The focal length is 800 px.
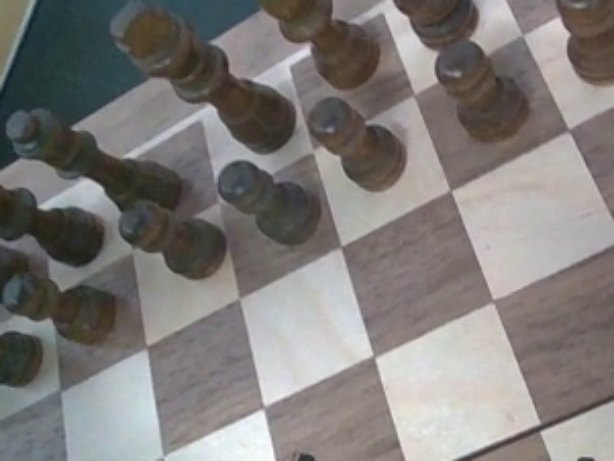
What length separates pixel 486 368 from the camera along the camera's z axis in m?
0.166

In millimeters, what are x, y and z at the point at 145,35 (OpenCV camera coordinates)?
(-35, -43, 181)

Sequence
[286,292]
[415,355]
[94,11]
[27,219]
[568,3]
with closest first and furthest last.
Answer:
1. [568,3]
2. [415,355]
3. [286,292]
4. [27,219]
5. [94,11]

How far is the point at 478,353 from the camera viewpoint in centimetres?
16.8

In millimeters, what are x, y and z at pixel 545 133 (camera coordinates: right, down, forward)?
(55, -22, 177)

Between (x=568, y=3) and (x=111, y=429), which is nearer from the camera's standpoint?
(x=568, y=3)

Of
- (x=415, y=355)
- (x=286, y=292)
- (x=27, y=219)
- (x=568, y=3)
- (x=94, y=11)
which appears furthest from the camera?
(x=94, y=11)

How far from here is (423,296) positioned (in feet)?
0.591

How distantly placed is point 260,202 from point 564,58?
79mm

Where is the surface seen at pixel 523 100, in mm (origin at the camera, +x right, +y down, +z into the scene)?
(50, -30, 180)

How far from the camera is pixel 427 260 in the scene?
0.599ft

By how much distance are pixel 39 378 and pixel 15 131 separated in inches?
2.96

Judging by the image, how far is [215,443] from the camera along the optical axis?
0.645 ft

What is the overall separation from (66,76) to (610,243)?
229mm

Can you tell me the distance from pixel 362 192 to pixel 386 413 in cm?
5.5

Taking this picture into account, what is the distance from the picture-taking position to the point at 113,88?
0.990 ft

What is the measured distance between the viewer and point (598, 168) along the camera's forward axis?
6.60 inches

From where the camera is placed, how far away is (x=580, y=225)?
0.165m

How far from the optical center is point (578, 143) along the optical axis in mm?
172

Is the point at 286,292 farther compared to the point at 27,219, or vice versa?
the point at 27,219

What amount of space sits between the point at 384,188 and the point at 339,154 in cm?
1.7

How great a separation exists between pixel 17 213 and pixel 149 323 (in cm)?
4.5

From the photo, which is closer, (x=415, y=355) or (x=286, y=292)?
(x=415, y=355)
